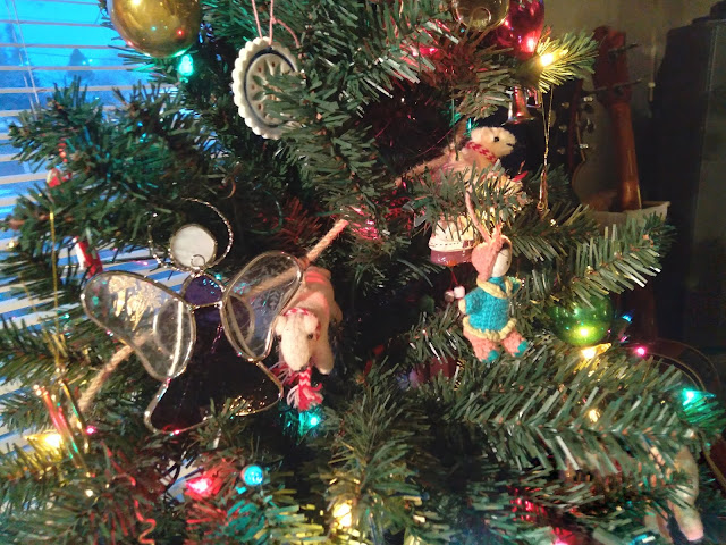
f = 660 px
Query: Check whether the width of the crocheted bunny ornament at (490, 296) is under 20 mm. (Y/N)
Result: N.
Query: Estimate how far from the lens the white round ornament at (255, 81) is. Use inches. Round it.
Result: About 14 in.
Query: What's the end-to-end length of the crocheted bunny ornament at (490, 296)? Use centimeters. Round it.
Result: About 10 cm.
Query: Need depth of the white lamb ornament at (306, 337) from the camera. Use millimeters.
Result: About 356 mm.
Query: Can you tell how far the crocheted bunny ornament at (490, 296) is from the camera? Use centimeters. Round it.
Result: About 39 cm.
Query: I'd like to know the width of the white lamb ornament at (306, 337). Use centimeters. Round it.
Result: About 3 cm.
